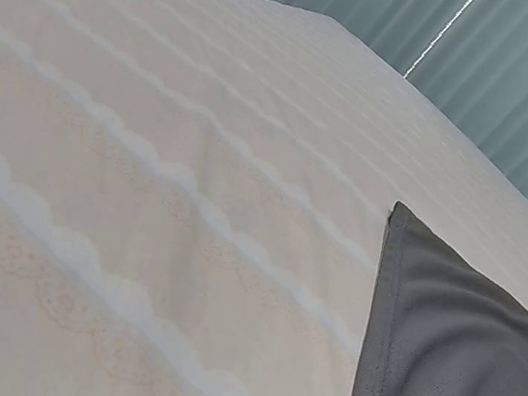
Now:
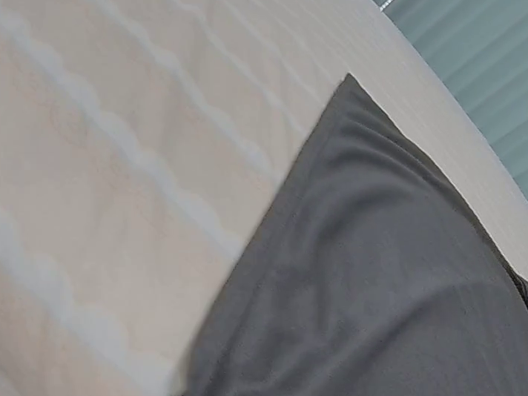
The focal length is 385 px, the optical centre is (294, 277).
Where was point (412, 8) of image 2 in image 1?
[439, 70]
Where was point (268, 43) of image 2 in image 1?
[294, 187]
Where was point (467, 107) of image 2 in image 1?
[507, 168]
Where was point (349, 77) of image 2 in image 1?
[399, 205]
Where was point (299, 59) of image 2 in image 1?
[337, 198]
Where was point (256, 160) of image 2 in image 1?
out of view
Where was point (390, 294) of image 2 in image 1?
out of view
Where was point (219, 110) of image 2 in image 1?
[224, 373]
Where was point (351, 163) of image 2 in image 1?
[424, 370]
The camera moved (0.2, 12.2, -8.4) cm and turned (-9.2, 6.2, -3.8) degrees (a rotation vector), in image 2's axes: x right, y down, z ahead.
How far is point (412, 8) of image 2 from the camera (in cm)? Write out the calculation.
Same point in image 1: (439, 70)
Lens distortion: too large to triangulate
Estimated depth ≈ 135.6 cm
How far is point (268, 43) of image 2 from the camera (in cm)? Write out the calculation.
Same point in image 1: (294, 187)
Lens distortion: too large to triangulate
Estimated depth ≈ 34.3 cm
